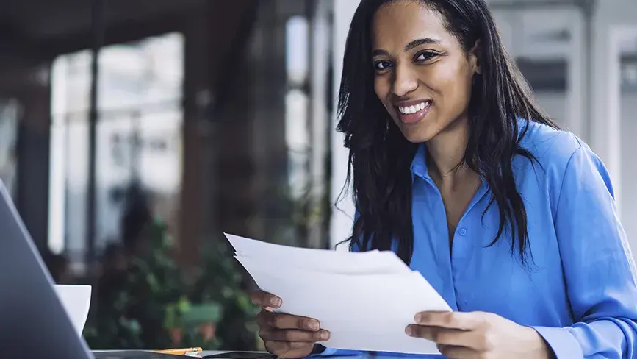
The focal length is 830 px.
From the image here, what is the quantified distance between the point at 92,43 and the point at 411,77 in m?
3.22

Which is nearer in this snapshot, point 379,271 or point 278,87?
point 379,271

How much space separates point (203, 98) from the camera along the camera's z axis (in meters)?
5.05

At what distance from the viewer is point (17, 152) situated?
159 inches

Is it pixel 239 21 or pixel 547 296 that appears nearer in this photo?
pixel 547 296

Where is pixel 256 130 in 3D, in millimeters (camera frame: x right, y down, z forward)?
(-368, -291, 4957)

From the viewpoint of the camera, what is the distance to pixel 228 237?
1.06 m

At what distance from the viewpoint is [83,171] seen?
4282 mm

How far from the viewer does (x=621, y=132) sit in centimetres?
532

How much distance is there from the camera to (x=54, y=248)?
408 cm

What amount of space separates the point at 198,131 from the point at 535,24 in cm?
215

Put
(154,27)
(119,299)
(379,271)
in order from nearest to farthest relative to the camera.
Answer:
(379,271), (119,299), (154,27)

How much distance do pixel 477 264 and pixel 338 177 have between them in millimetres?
1380

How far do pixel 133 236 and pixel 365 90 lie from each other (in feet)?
10.1

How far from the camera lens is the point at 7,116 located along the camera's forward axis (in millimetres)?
4008

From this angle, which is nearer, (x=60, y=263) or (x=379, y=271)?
(x=379, y=271)

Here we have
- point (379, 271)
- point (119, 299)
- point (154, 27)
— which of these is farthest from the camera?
point (154, 27)

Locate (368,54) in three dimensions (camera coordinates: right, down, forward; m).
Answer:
(0.10, -0.25, 1.69)

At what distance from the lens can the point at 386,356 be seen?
1303 mm

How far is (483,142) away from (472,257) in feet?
0.71

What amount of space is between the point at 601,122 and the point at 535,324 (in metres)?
3.94

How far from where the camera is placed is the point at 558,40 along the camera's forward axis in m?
5.08

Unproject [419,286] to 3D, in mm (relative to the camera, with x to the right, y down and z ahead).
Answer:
(110, 117, 911)
